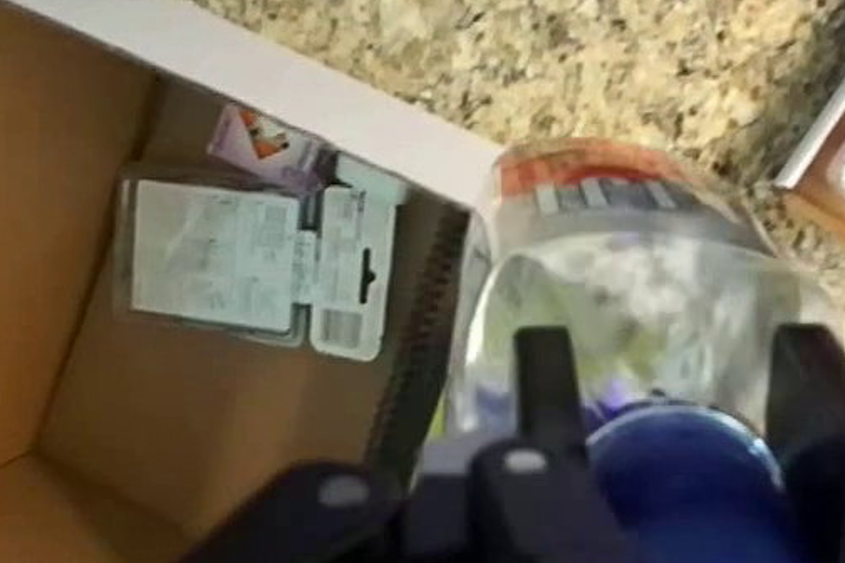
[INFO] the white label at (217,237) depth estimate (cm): 73
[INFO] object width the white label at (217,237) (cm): 10
